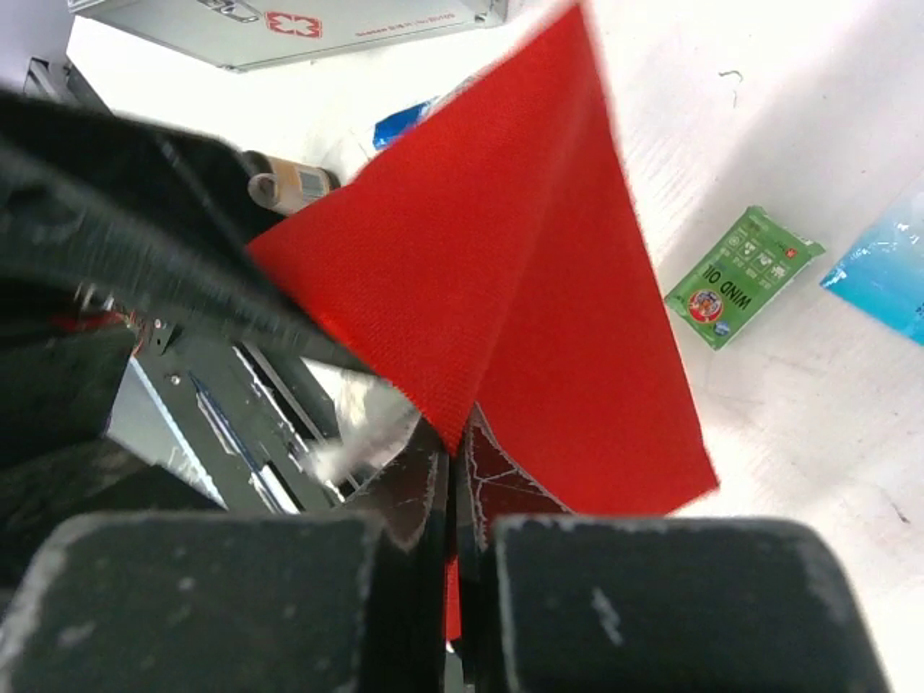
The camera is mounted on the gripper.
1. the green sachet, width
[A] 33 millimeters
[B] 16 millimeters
A
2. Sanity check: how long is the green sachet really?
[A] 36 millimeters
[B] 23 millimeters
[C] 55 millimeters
C
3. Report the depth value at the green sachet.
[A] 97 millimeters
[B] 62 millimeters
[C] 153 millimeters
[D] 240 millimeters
D
